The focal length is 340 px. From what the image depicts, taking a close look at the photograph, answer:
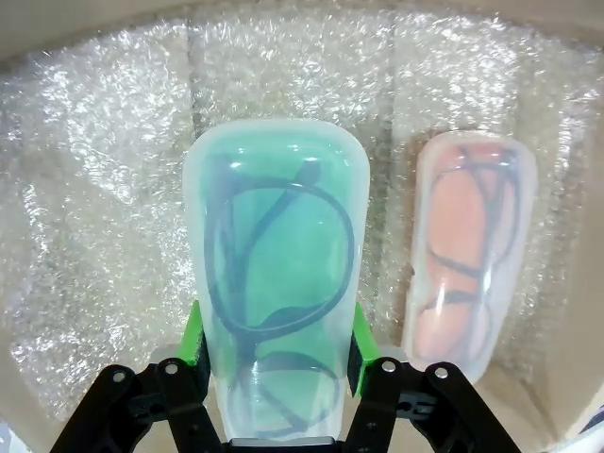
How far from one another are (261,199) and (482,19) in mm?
136

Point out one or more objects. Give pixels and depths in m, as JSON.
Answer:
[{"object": "pink case", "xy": [467, 256], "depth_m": 0.160}]

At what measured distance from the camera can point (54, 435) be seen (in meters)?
0.16

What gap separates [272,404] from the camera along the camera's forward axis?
0.12m

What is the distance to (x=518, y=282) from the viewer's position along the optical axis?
0.18 m

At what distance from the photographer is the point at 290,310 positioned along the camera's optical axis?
112mm

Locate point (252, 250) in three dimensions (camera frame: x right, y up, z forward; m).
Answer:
(-0.016, -0.005, 0.106)

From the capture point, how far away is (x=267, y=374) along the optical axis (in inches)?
4.66

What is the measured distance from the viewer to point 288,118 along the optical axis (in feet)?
0.49

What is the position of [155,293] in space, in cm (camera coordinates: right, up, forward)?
(-8.8, -3.6, 19.0)

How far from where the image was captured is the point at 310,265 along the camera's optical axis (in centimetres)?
10.8

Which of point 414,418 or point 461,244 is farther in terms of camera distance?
point 461,244

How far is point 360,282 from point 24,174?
0.666ft

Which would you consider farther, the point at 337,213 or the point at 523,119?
the point at 523,119

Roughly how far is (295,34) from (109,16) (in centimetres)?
8.5

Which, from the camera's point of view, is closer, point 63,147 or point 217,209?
point 217,209

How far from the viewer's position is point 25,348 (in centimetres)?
15.4

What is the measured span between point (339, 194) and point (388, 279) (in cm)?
9.9
